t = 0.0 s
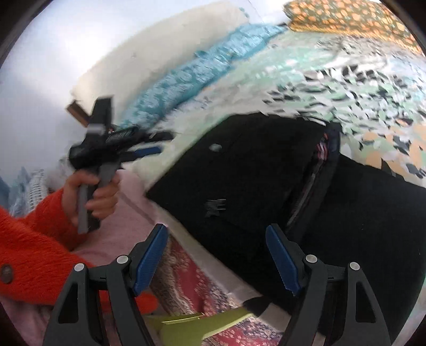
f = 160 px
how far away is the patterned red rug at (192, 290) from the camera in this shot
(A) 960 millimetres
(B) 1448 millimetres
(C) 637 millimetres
(C) 637 millimetres

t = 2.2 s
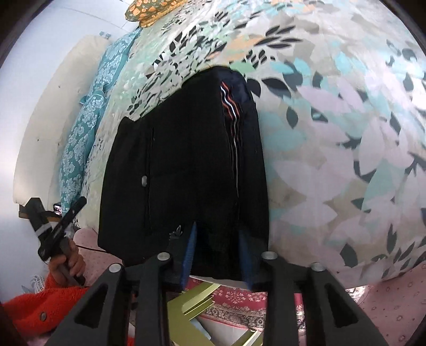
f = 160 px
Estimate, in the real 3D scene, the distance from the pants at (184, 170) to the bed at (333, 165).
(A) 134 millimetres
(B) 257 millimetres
(A) 134 millimetres

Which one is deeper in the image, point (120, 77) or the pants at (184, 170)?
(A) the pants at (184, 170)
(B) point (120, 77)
(B) point (120, 77)

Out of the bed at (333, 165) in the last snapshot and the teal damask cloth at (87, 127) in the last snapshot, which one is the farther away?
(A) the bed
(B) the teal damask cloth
(B) the teal damask cloth

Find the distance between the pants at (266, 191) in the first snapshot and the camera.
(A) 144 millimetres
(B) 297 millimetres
(A) 144 millimetres

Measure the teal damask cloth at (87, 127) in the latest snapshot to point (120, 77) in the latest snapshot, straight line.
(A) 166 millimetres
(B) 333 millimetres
(B) 333 millimetres

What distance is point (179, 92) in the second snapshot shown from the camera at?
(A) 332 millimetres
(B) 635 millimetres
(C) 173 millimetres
(C) 173 millimetres

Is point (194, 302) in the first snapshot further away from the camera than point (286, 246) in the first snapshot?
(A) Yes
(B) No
(A) Yes

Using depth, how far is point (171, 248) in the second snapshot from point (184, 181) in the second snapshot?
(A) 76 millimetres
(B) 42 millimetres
(A) 76 millimetres

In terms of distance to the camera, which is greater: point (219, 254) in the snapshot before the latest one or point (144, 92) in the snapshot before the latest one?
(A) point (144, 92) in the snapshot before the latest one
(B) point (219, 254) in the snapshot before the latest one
(A) point (144, 92) in the snapshot before the latest one

